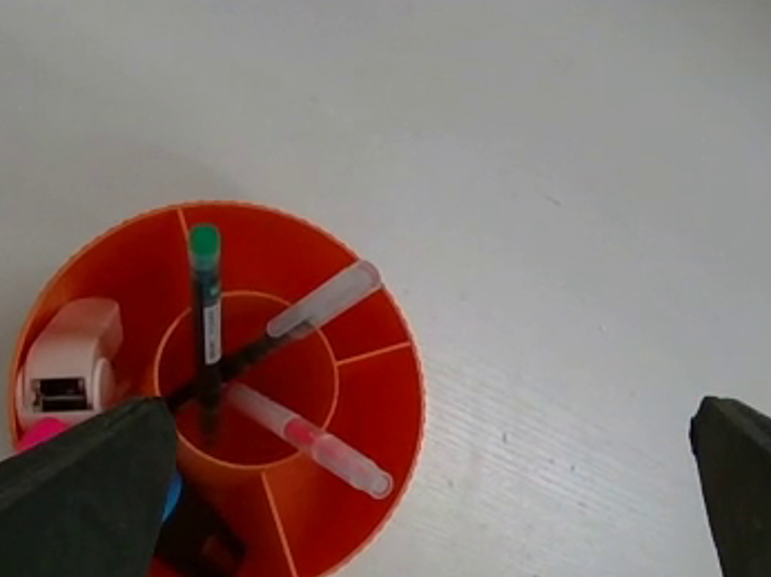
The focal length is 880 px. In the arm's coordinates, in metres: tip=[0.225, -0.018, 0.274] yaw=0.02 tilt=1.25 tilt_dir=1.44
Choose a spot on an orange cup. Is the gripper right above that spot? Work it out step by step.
Orange cup: at (235, 468)
Going straight down, the gripper lands at: (230, 522)
Gap right in the image ≈ -0.008 m
Gap up in the image ≈ 0.013 m
Image right, in the arm's axes = (cos(yaw), sin(yaw)) = (cos(0.02), sin(0.02)) = (1.000, 0.020)
Image up, in the arm's axes = (-sin(yaw), cos(yaw)) = (-0.020, 1.000)
Move = gap right × image right + gap up × image up = -0.008 × (1.000, 0.020) + 0.013 × (-0.020, 1.000) = (-0.008, 0.013) m
New position = tip + move = (0.225, -0.018) + (-0.008, 0.013) = (0.217, -0.005) m
Distance to move = √((-0.008)² + 0.013²) = 0.015 m
Lined up (within 0.02 m)? 0.015 < 0.02, so yes
